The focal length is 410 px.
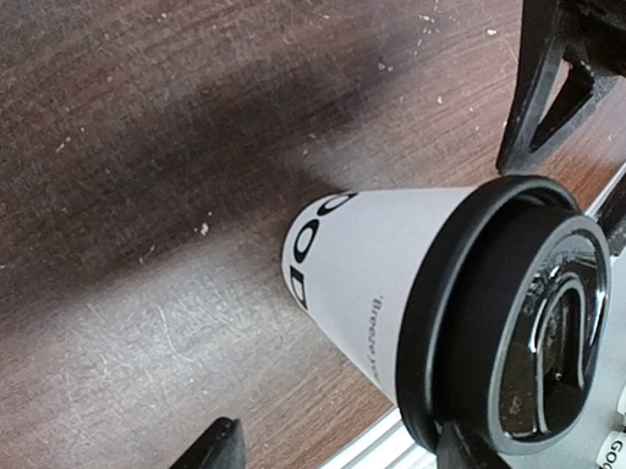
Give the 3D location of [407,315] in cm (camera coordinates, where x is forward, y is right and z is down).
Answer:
(9.4, 2.2, 1.9)

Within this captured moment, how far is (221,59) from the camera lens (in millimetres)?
164

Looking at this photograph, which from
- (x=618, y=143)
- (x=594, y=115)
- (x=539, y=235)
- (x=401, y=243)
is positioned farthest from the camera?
(x=618, y=143)

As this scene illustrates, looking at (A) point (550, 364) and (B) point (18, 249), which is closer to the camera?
(A) point (550, 364)

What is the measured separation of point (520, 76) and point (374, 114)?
0.08m

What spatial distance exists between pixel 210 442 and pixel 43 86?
0.14 metres

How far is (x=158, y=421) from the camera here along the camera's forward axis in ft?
0.56

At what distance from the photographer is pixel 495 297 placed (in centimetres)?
8.4

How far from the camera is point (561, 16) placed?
0.380ft

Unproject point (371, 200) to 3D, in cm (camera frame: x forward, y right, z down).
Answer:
(14.8, 2.1, -1.2)

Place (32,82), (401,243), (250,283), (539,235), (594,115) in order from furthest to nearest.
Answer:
(594,115) > (250,283) > (32,82) > (401,243) > (539,235)

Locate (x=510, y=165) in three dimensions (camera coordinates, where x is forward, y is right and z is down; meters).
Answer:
(0.149, 0.078, -0.027)

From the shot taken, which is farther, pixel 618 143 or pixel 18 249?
pixel 618 143

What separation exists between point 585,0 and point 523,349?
0.412 ft

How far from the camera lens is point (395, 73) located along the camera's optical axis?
20.5cm

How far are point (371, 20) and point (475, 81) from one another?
0.08 metres

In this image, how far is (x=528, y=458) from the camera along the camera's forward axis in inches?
13.43

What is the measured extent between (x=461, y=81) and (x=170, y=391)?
235 millimetres

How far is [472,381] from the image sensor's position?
0.08 metres

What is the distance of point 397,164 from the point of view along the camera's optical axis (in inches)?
8.41

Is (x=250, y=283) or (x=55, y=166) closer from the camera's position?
(x=55, y=166)

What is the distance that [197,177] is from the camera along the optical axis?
16.7 centimetres
